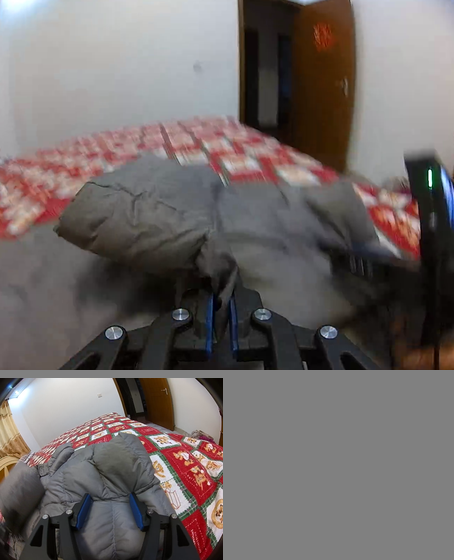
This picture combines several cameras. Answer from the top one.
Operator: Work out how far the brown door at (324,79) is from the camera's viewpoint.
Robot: Approximately 6.5 feet.
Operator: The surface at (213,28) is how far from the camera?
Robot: 5.9 feet.
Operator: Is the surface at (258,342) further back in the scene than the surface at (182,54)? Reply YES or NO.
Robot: NO
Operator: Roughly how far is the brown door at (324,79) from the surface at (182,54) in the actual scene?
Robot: roughly 4.9 feet
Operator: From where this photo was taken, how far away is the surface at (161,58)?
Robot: 5.8 feet or so.
